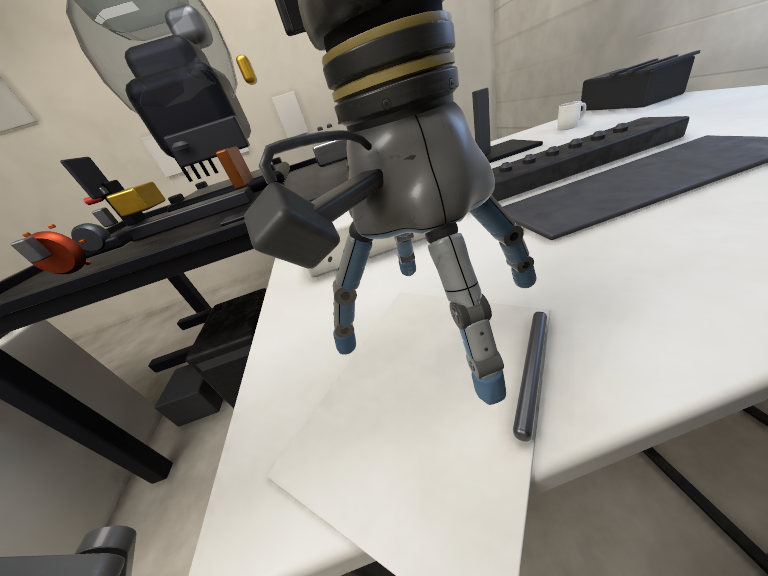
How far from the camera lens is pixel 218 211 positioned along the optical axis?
3.459ft

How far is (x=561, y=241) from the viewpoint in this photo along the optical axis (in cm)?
46.2

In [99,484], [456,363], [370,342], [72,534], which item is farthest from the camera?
[99,484]

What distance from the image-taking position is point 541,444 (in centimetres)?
23.0

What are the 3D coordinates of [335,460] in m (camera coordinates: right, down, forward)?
(-0.047, 0.166, 0.261)

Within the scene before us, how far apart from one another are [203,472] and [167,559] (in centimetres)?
26.7

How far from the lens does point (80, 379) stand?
3.769 ft

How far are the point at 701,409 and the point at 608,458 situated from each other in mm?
86

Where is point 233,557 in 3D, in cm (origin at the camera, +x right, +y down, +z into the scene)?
(-12.3, 22.1, 22.2)

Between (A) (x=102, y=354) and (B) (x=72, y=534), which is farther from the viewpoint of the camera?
(A) (x=102, y=354)

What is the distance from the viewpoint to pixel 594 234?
1.489 ft

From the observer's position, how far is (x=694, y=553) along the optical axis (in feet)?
2.126

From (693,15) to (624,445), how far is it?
187.0 centimetres

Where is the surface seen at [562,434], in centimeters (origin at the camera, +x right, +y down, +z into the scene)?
(15.3, 12.6, 23.2)

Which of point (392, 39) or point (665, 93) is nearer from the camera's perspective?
point (392, 39)

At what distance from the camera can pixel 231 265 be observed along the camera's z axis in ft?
8.572

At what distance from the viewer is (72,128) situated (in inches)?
74.38

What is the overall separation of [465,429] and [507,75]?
111.29 inches

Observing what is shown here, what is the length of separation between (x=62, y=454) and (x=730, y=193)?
6.606 ft

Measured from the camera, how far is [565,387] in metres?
0.263

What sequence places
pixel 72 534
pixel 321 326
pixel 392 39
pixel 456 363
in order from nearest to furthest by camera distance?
pixel 392 39 → pixel 456 363 → pixel 321 326 → pixel 72 534

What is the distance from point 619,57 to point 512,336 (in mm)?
1974

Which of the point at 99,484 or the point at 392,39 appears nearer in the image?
the point at 392,39
